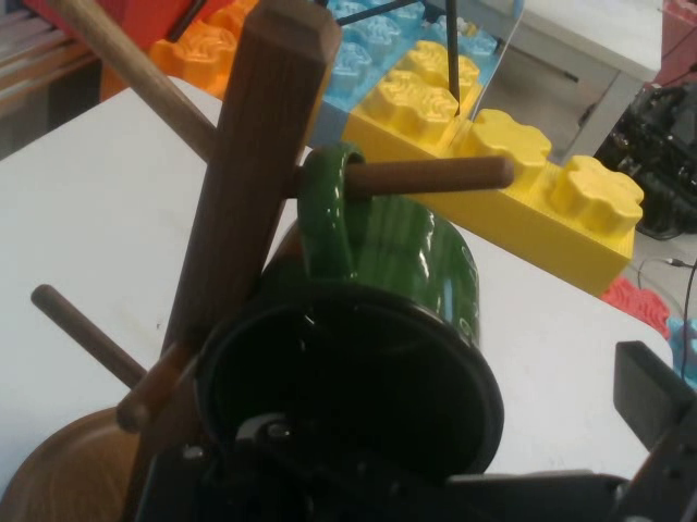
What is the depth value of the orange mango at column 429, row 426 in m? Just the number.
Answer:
Orange mango not visible
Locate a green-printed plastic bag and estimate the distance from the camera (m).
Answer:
Not in this picture
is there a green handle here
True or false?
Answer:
True
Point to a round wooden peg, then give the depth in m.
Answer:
column 437, row 173, 0.156 meters
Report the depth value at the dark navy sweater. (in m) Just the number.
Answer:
Not in view
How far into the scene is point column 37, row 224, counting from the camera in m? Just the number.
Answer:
0.495
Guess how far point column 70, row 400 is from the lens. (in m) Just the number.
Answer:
0.405
